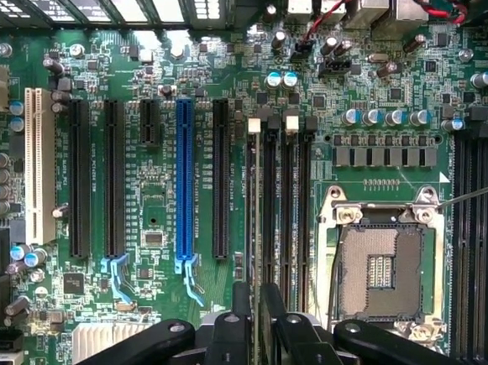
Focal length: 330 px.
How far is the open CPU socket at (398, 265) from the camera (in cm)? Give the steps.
Real size ~ 7.7 cm
Endpoints: (318, 265), (443, 266)
Apparent size = sqrt((443 - 318)**2 + (266 - 265)**2) = 125 px
Distance from the camera = focal length * real size / apparent size = 330 * 7.7 / 125 = 20.3 cm
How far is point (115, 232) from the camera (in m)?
0.191
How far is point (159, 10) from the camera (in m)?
0.174
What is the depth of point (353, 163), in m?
0.192
